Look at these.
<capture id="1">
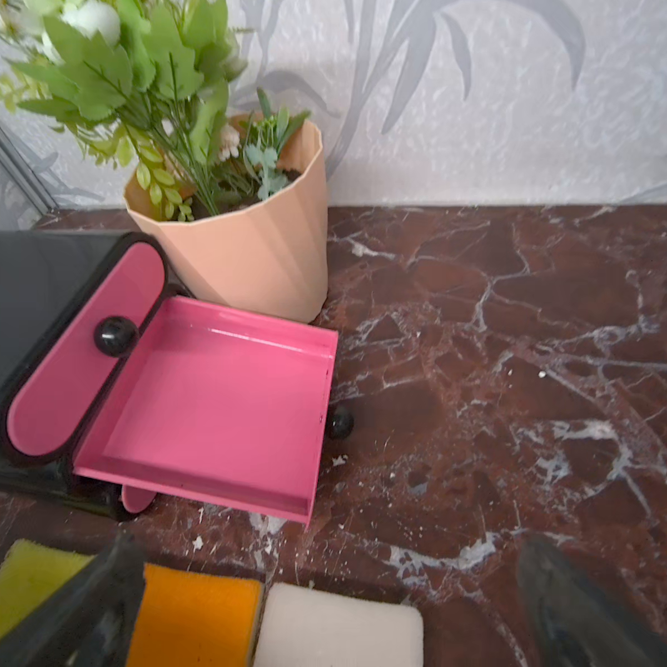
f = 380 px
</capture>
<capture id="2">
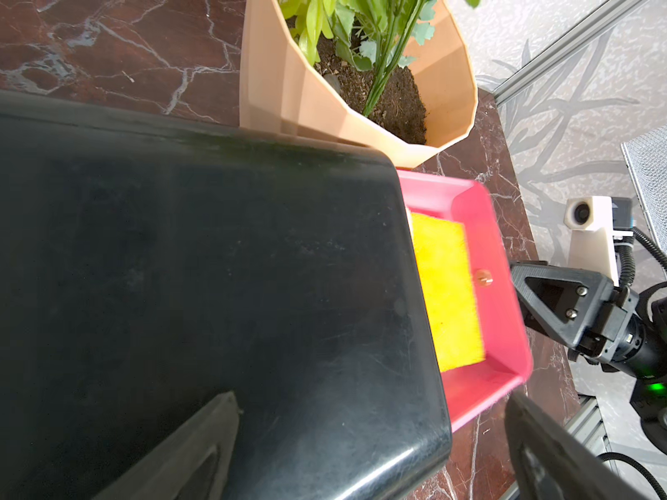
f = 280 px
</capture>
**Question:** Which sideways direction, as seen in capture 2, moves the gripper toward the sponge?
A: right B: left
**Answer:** A: right

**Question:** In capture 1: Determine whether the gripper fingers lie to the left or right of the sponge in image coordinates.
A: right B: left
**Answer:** A: right

